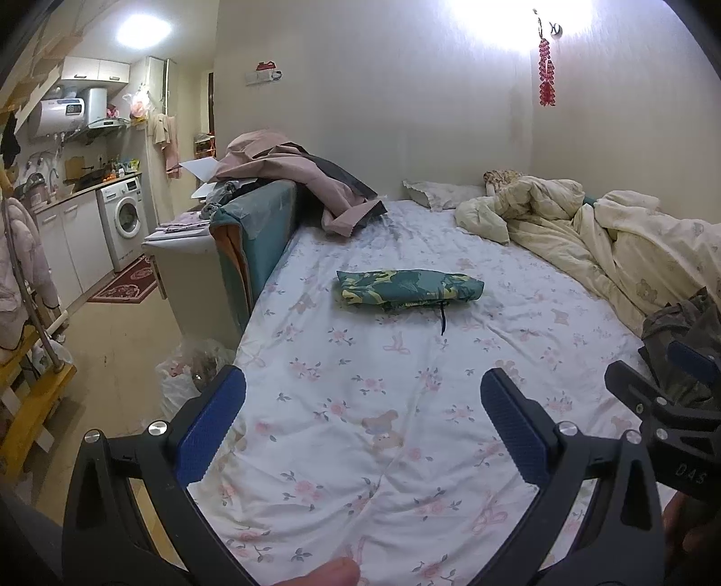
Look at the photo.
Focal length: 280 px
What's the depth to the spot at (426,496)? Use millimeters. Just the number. 253
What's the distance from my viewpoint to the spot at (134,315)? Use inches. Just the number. 51.0
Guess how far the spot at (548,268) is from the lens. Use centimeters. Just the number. 77.5
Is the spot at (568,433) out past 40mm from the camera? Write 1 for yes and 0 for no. 1
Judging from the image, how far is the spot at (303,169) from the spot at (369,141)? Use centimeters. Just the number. 75.0
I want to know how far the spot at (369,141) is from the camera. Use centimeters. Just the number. 148.2
